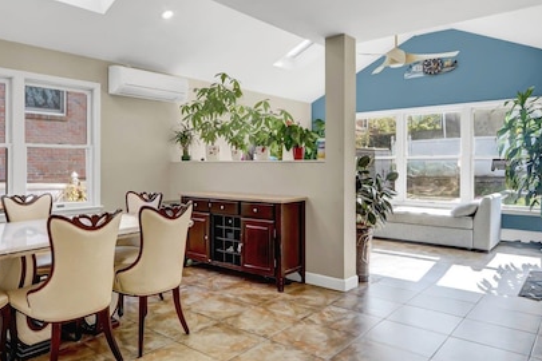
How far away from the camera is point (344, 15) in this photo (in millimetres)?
3679

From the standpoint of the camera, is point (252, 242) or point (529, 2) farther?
point (252, 242)

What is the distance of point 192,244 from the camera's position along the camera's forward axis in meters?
5.01

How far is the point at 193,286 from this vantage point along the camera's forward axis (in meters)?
4.32

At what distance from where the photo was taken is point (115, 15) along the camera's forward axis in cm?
427

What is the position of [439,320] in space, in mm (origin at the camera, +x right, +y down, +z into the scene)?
(1324, 1110, 3618)

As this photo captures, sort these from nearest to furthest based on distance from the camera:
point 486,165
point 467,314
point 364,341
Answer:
point 364,341 < point 467,314 < point 486,165

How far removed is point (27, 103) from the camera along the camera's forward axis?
4368 mm

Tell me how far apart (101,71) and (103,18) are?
858 millimetres

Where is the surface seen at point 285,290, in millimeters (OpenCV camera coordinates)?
(123, 1084, 4250)

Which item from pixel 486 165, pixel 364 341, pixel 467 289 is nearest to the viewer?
pixel 364 341

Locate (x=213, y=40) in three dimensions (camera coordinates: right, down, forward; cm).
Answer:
(-79, -189, 546)

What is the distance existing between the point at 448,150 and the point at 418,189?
888 mm

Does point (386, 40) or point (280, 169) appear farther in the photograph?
point (386, 40)

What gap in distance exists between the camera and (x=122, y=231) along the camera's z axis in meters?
2.93

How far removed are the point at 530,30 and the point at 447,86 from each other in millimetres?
1796

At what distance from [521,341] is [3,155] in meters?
4.95

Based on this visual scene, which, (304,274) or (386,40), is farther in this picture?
(386,40)

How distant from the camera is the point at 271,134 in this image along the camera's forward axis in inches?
196

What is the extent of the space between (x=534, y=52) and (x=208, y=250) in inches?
233

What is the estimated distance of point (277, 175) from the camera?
15.4 feet

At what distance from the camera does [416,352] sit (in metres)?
3.01

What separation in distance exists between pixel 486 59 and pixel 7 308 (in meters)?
7.59
